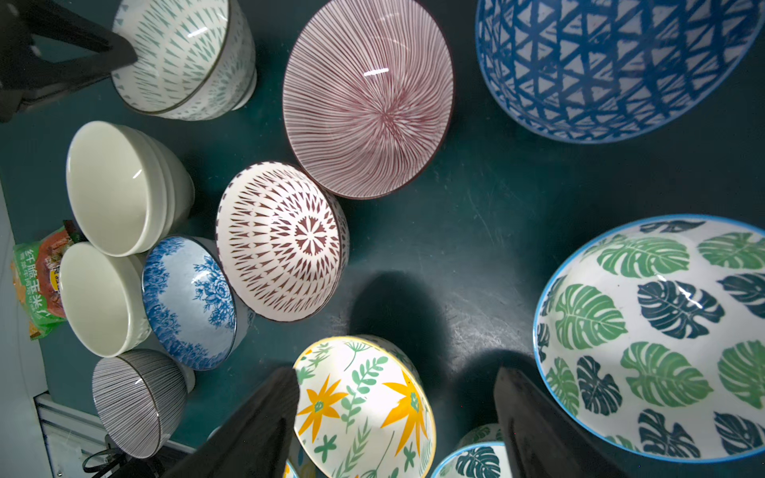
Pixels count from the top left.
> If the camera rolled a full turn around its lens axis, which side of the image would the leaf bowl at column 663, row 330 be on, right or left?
Right
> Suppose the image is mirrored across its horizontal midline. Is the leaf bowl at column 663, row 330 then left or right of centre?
Right
